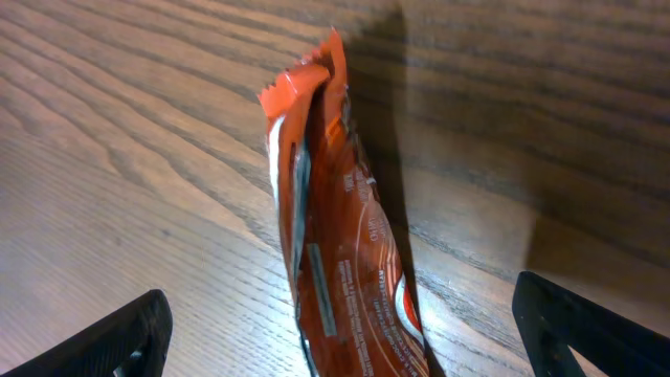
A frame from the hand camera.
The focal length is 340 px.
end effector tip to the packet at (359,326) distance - 2.3 centimetres
